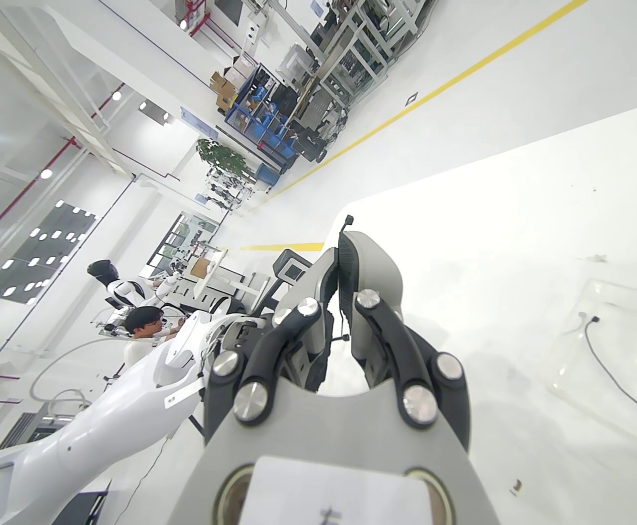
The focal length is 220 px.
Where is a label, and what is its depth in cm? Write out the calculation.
Location: (288, 491)
Edge pixels: (248, 490), (427, 490)
Apparent size = 427 - 248 = 179 px
Actual size: about 3.4 cm
Distance from the camera = focal length * actual size / apparent size = 220 * 3.4 / 179 = 4.2 cm
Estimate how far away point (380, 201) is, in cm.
52.6
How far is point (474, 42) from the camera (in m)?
1.876
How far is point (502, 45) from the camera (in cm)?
157.8
